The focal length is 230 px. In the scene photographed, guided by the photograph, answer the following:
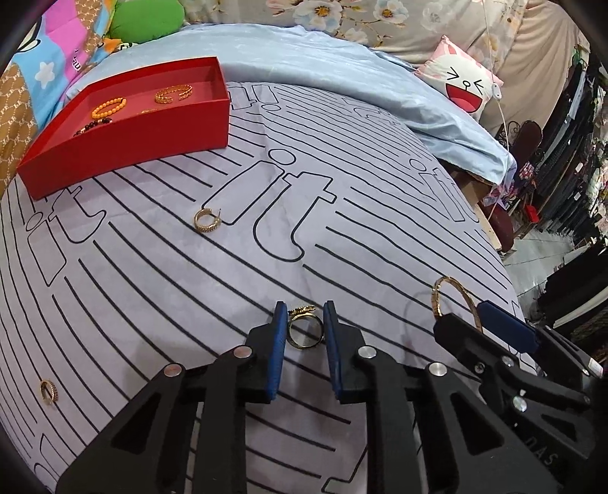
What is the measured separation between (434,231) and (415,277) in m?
0.062

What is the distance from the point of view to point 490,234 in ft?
2.241

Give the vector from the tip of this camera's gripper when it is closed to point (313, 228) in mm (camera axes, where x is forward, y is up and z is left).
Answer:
(36, 48, -7)

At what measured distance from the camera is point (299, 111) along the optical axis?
0.272 metres

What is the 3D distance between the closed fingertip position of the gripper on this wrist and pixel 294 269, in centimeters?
2.6

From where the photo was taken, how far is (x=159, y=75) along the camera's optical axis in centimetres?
25.1

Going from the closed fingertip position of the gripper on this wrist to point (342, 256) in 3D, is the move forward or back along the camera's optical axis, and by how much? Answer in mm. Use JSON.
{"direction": "forward", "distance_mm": 28}

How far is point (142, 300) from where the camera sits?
0.112 meters

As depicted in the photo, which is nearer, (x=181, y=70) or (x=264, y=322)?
(x=264, y=322)

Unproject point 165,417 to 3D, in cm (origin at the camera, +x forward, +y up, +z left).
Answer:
(4.4, -4.8, 3.9)

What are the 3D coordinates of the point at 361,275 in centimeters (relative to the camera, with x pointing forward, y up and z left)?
(15.3, -1.9, -3.8)

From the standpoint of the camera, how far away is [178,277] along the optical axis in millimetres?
125

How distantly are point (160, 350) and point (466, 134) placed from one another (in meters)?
0.694

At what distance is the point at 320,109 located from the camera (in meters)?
0.296

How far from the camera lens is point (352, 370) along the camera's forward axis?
7.2 cm

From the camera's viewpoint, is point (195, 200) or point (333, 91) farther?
point (333, 91)

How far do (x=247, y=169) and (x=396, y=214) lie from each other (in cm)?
13.6

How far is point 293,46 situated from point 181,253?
0.659 meters

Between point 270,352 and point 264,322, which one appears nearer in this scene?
point 270,352

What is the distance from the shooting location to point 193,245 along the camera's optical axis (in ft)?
0.454

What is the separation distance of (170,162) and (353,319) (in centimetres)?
19.5

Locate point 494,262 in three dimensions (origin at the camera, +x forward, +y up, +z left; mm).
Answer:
(199, -18, -215)

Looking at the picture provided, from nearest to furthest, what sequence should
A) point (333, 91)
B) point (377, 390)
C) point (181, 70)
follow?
point (377, 390)
point (181, 70)
point (333, 91)

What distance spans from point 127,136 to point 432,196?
309 mm

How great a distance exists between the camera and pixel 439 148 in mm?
460

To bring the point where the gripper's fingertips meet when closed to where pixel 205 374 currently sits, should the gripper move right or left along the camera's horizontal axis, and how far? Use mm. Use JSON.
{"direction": "left", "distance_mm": 36}

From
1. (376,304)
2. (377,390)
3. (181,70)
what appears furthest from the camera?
(181,70)
